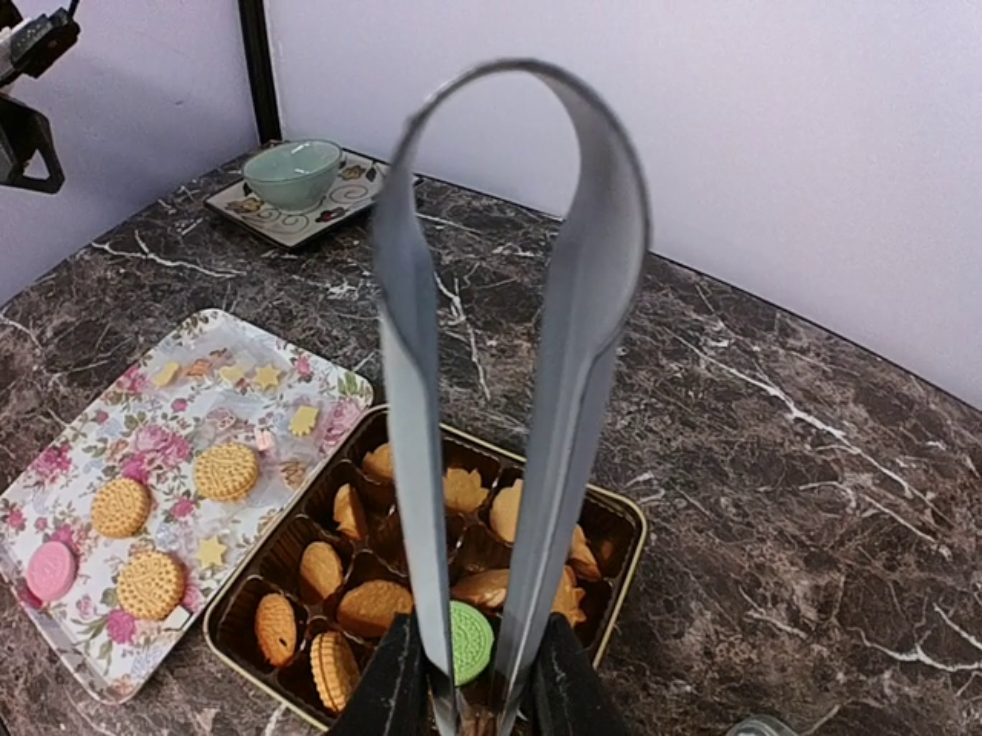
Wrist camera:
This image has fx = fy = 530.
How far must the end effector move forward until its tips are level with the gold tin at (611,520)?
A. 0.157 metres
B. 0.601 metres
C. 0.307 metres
A
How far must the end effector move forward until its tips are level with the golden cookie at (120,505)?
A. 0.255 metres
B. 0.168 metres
B
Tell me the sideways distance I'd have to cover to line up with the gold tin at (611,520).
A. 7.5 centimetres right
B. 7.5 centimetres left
A
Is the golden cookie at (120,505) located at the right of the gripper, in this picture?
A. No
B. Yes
A
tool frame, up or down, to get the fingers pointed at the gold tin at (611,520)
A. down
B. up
A
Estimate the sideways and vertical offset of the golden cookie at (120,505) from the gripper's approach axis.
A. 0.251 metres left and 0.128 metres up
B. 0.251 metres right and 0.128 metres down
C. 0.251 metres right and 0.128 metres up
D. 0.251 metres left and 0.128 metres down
D
